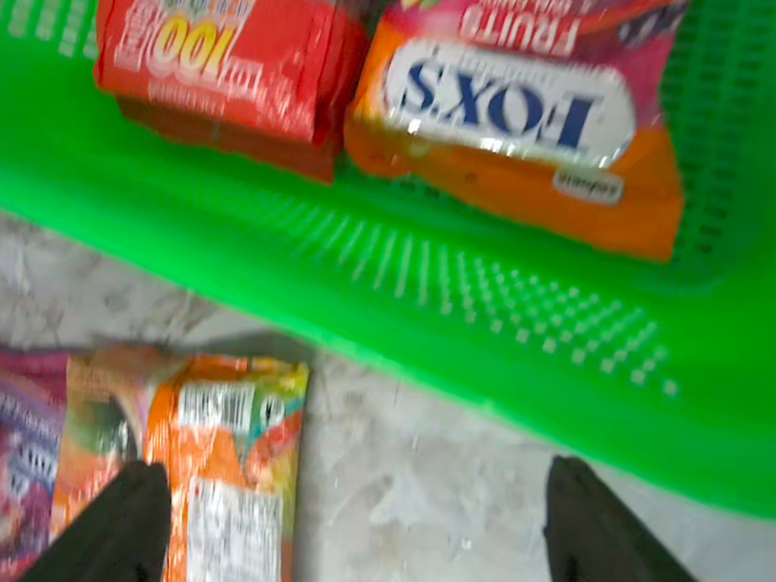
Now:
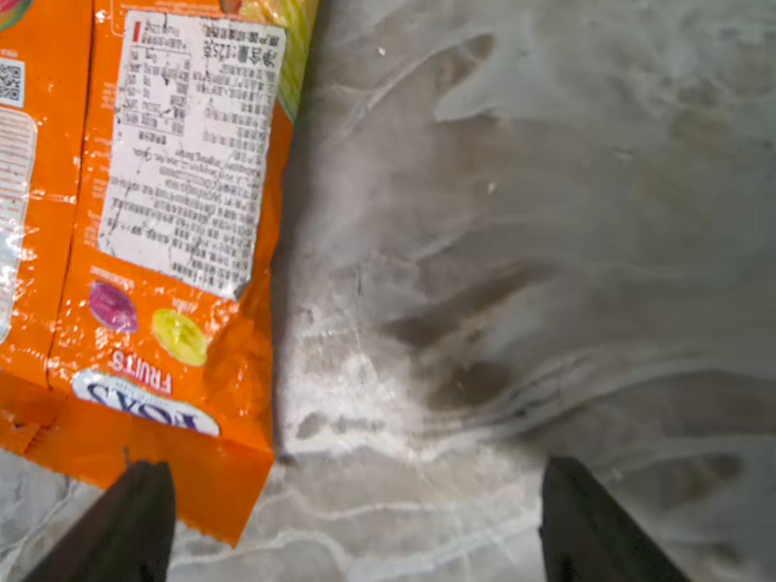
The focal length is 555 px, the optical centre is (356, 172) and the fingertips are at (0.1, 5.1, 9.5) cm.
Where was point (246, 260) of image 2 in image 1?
out of view
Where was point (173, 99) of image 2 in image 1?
[222, 535]
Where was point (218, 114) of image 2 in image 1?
[250, 546]
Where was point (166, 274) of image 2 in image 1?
out of view
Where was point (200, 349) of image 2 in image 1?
out of view
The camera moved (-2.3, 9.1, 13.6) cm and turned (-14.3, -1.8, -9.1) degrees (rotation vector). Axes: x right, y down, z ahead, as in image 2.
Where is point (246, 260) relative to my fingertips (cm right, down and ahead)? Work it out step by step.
Same point in image 1: out of view, so can't triangulate
Depth ≈ 12.9 cm
Right of the camera ≈ -2.6 cm
Down from the camera ≈ 1.9 cm
From the fingertips = (right, down, depth) - fingertips = (-2.6, 1.9, 12.9) - (0.1, 5.1, 9.5) = (-2.7, -3.2, 3.4) cm
Between the fingers? no
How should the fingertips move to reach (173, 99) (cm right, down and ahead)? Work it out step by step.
Same point in image 1: (222, 535)
Lens distortion: small, but non-square pixels can throw off triangulation
Depth ≈ 13.9 cm
Right of the camera = (x - centre x) × depth / focal length = (173 - 356) × 13.9 / 555 = -4.6 cm
Down from the camera = (y - centre y) × depth / focal length = (99 - 172) × 13.9 / 555 = -1.8 cm
From the fingertips = (right, down, depth) - fingertips = (-4.6, -1.8, 13.9) - (0.1, 5.1, 9.5) = (-4.7, -6.9, 4.4) cm
Between the fingers? no
